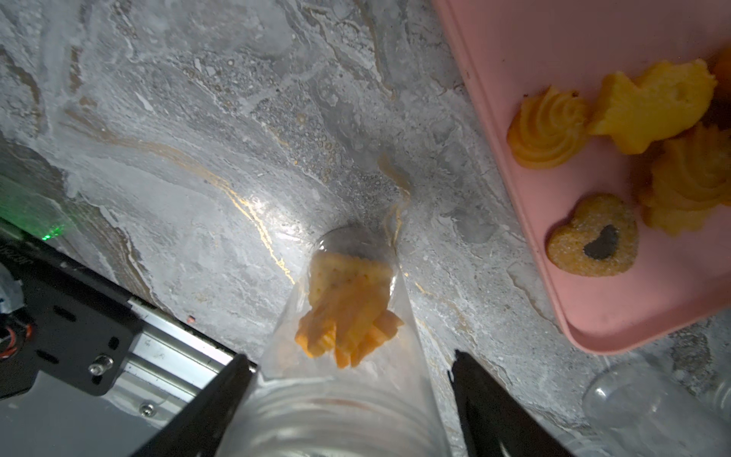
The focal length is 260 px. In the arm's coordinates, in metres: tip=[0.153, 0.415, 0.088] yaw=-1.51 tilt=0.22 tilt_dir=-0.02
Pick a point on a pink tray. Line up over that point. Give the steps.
Pink tray: pixel (524, 45)
Where the gripper would land: (354, 273)
Error right in the image ≈ 0.089 m
Error up in the image ≈ 0.125 m
Image right, in the arm's axes = (cos(yaw), sin(yaw)) = (cos(-1.51), sin(-1.51)) = (0.061, -0.998)
Image up, in the arm's axes = (-sin(yaw), cos(yaw)) = (0.998, 0.061)
Move = error right * image right + error up * image up = 0.089 * (0.061, -0.998) + 0.125 * (0.998, 0.061) = (0.130, -0.081) m
Goal = tip + move = (0.153, 0.415) + (0.130, -0.081) = (0.283, 0.334) m
Length of the move = sqrt(0.130^2 + (-0.081)^2) = 0.153 m
Lined up before moving (within 0.02 m)? 0.153 >= 0.02, so no
